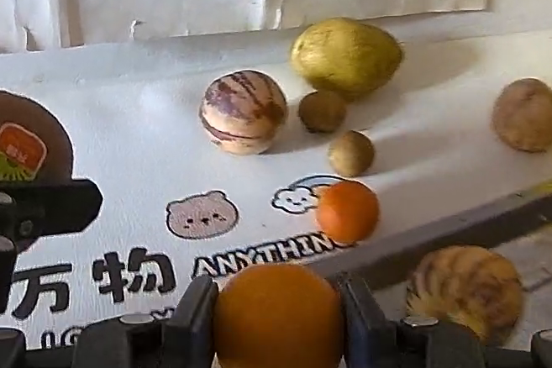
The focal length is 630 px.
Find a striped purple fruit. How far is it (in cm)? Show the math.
Location: (242, 113)
Endpoints: (214, 141), (274, 80)
Size in the image = √((274 - 214)² + (141 - 80)²) = 86 px
Actual size ≈ 4.9 cm
Distance from the camera = focal length · actual size / size in the image = 630 · 4.9 / 86 = 35.9 cm
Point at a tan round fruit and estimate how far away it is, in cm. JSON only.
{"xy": [527, 115], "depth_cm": 37.3}
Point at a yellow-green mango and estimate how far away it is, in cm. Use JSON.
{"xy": [344, 58], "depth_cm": 39.3}
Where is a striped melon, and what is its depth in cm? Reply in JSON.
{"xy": [465, 287], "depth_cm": 25.0}
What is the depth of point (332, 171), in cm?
37.1
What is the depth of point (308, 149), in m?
0.38
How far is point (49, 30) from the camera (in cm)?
36.6
